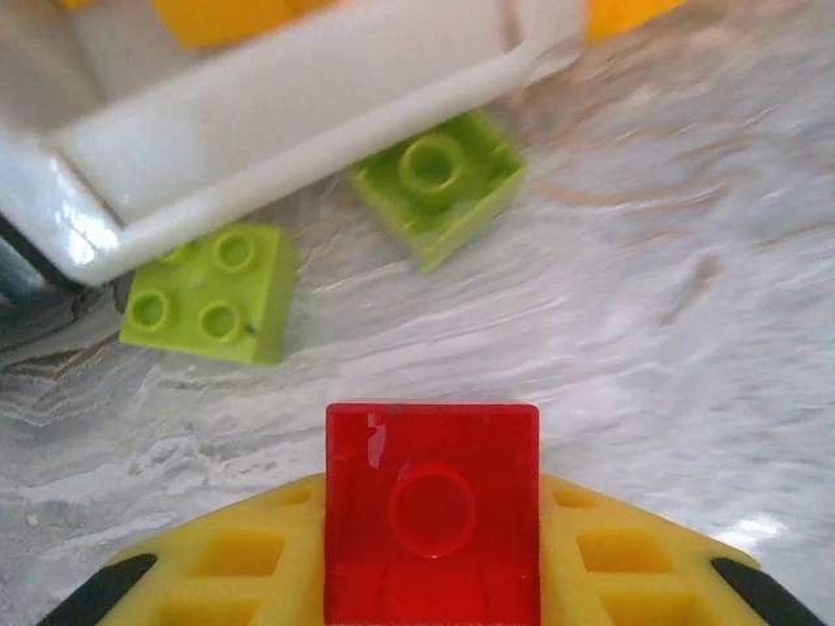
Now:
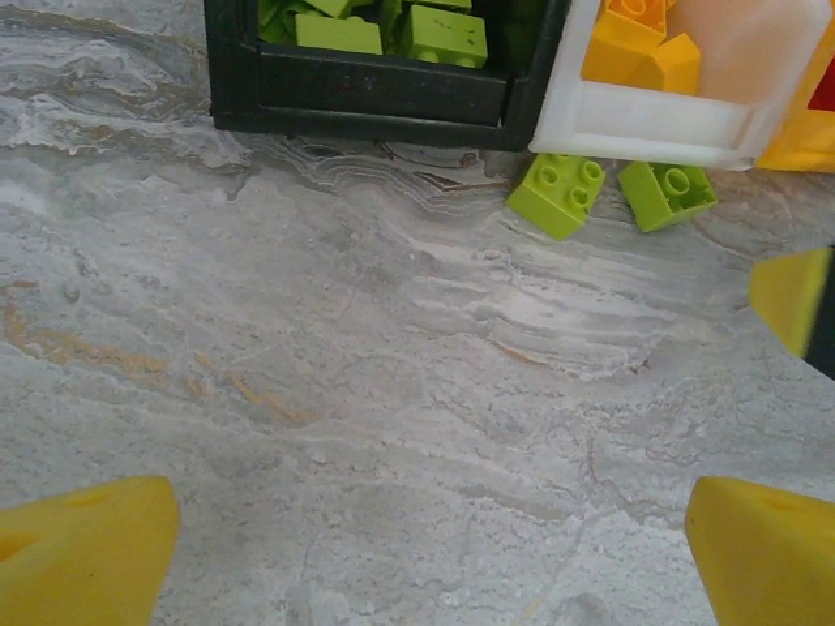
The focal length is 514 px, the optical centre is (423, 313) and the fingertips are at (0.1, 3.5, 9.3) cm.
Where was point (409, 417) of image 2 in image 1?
out of view
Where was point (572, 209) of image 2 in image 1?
[211, 347]
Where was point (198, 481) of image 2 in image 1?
out of view
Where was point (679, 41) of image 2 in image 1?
out of view
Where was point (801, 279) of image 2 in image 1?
out of view
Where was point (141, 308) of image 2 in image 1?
out of view
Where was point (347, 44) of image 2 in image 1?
out of view
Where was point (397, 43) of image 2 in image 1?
out of view
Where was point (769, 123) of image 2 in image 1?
out of view
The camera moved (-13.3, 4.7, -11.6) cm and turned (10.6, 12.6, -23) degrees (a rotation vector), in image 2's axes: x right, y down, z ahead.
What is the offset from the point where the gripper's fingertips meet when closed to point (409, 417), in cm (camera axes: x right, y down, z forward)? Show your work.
Same point in image 1: out of view, so can't triangulate
Estimated depth ≈ 19.1 cm
Right of the camera = (x − centre x) × depth ÷ focal length = (409 − 423) × 19.1 ÷ 514 = -0.5 cm
Down from the camera = (y − centre y) × depth ÷ focal length = (417 − 313) × 19.1 ÷ 514 = 3.9 cm
Offset = (right, down, depth) − fingertips = (-0.5, 3.9, 19.1) − (0.1, 3.5, 9.3) = (-0.6, 0.4, 9.8) cm
Would the fingertips close on that exact spot? no
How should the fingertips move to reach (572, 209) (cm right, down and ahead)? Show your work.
Same point in image 1: (211, 347)
Lens distortion: small
With the camera's turn undone = (211, 347) rotated by (-10.6, -12.6, 23) degrees = (45, 329)
Shift in x = 45 − 572 = -527 px
Pixels from centre = 45 − 423 = -378 px
Depth = (focal length × move right − pixels from centre × move ahead) ÷ shift = (514 × (-13.3) − (-378) × (-11.6)) ÷ (-527) = (-6836.2 − 4384.8) ÷ (-527) = -11221 ÷ (-527) = 21.3 cm
Right of the camera = (x − centre x) × depth ÷ focal length = (572 − 423) × 21.3 ÷ 514 = 6.2 cm
Down from the camera = (y − centre y) × depth ÷ focal length = (209 − 313) × 21.3 ÷ 514 = -4.3 cm
Offset = (right, down, depth) − fingertips = (6.2, -4.3, 21.3) − (0.1, 3.5, 9.3) = (6.1, -7.8, 12.0) cm
Would the fingertips close on that exact spot? no
